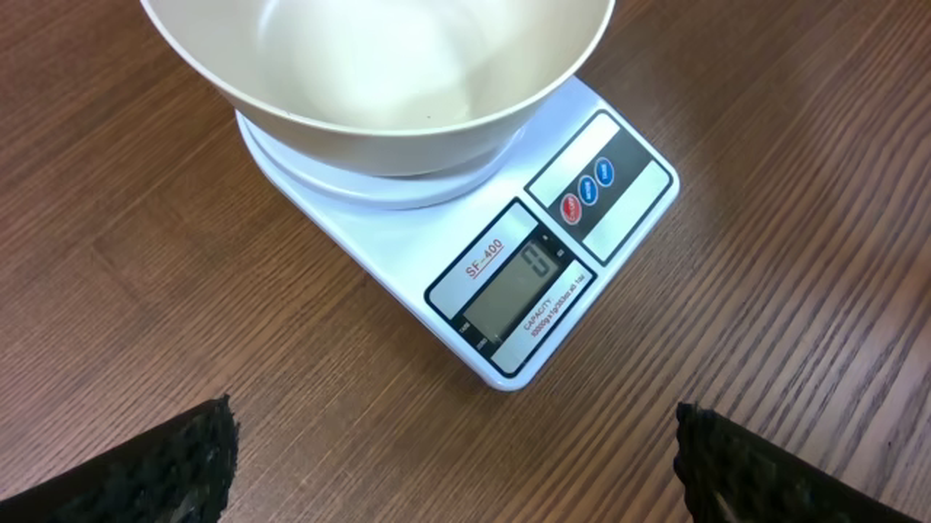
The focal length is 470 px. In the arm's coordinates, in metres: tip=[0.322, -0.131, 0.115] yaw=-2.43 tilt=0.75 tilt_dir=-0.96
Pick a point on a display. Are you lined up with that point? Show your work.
Display: at (492, 313)
Going straight down, the gripper lands at: (437, 416)
Error right in the picture ≈ 0.024 m
Error up in the picture ≈ 0.046 m
Picture right, in the arm's axes = (cos(yaw), sin(yaw)) = (cos(-2.43), sin(-2.43)) = (-0.757, -0.653)
Picture up, in the arm's axes = (-sin(yaw), cos(yaw)) = (0.653, -0.757)
Move = error right × picture right + error up × picture up = 0.024 × (-0.757, -0.653) + 0.046 × (0.653, -0.757) = (0.012, -0.050) m
Target = tip + move = (0.322, -0.131) + (0.012, -0.050) = (0.334, -0.181) m
Distance to move = √(0.012² + (-0.050)²) = 0.051 m
Lined up (within 0.02 m)? 0.051 ≥ 0.02, so no
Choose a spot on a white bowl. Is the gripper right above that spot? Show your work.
White bowl: at (396, 86)
Going straight down, the gripper lands at: (437, 416)
Error right in the picture ≈ -0.024 m
Error up in the picture ≈ 0.145 m
Picture right, in the arm's axes = (cos(yaw), sin(yaw)) = (cos(-2.43), sin(-2.43)) = (-0.757, -0.653)
Picture up, in the arm's axes = (-sin(yaw), cos(yaw)) = (0.653, -0.757)
Move = error right × picture right + error up × picture up = -0.024 × (-0.757, -0.653) + 0.145 × (0.653, -0.757) = (0.113, -0.094) m
Target = tip + move = (0.322, -0.131) + (0.113, -0.094) = (0.435, -0.225) m
Distance to move = √(0.113² + (-0.094)²) = 0.147 m
Lined up (within 0.02 m)? 0.147 ≥ 0.02, so no
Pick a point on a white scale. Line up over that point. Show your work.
White scale: at (496, 241)
Going straight down, the gripper lands at: (437, 416)
Error right in the picture ≈ 0.025 m
Error up in the picture ≈ 0.078 m
Picture right, in the arm's axes = (cos(yaw), sin(yaw)) = (cos(-2.43), sin(-2.43)) = (-0.757, -0.653)
Picture up, in the arm's axes = (-sin(yaw), cos(yaw)) = (0.653, -0.757)
Move = error right × picture right + error up × picture up = 0.025 × (-0.757, -0.653) + 0.078 × (0.653, -0.757) = (0.032, -0.075) m
Target = tip + move = (0.322, -0.131) + (0.032, -0.075) = (0.354, -0.206) m
Distance to move = √(0.032² + (-0.075)²) = 0.082 m
Lined up to begin with (within 0.02 m)? 0.082 ≥ 0.02, so no
